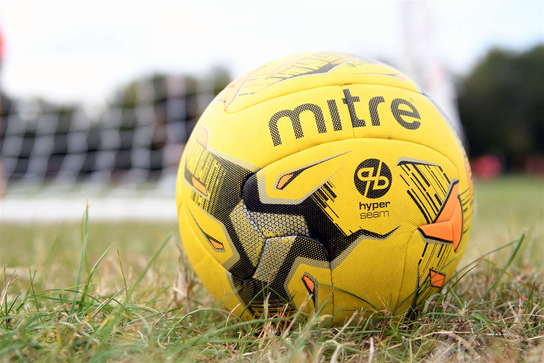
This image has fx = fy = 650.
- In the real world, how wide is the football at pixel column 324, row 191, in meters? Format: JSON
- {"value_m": 0.22}
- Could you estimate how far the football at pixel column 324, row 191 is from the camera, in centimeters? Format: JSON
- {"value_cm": 46}
